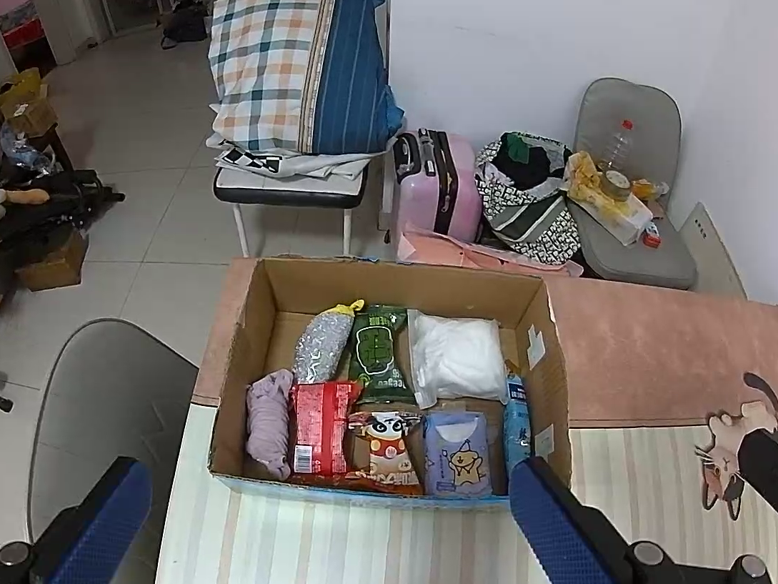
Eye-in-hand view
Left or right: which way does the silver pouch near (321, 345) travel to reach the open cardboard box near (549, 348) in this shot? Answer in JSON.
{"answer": "right"}

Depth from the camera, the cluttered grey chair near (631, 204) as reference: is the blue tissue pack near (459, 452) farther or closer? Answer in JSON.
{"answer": "closer"}

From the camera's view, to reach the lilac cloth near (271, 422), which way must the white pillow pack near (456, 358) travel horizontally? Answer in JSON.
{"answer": "left"}

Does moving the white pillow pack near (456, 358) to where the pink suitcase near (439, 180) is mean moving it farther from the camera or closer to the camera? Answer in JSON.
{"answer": "farther"}

